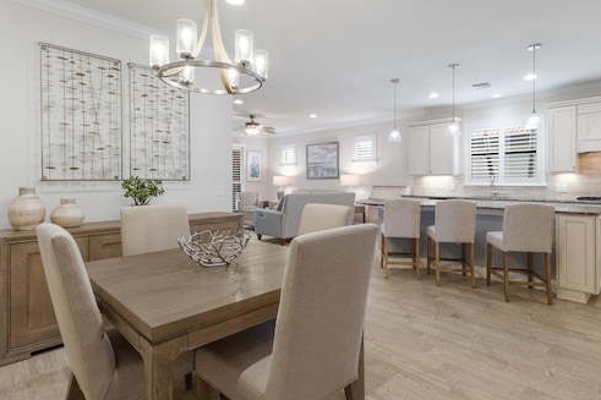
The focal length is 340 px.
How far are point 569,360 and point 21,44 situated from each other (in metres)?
4.63

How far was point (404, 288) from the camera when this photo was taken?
3.78 metres

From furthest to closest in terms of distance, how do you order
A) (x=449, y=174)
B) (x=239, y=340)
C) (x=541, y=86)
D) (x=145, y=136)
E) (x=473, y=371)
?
(x=449, y=174) → (x=541, y=86) → (x=145, y=136) → (x=473, y=371) → (x=239, y=340)

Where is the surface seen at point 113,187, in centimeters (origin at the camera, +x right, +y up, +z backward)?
(-171, 12, -326)

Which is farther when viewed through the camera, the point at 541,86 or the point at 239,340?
the point at 541,86

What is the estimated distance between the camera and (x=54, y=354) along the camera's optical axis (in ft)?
8.42

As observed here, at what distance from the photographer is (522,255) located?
367 centimetres

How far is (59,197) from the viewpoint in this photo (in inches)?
118

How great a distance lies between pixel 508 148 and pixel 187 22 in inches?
223

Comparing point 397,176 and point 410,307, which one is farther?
point 397,176

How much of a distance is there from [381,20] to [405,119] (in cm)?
440

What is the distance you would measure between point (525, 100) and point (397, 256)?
358cm

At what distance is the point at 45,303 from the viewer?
253cm

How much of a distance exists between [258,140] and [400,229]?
6.75 metres

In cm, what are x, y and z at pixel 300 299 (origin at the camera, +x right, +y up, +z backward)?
(0, -31, -109)

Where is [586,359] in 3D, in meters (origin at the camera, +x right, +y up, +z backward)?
(1.95, -1.08, -2.23)

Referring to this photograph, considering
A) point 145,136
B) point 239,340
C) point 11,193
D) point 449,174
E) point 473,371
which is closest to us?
point 239,340

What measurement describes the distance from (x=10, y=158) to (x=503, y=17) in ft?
13.9

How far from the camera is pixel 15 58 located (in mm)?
2730

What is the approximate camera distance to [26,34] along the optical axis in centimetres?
276

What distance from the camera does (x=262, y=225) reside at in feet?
21.1

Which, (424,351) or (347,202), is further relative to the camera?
(347,202)

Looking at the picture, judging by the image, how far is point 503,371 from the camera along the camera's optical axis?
214cm
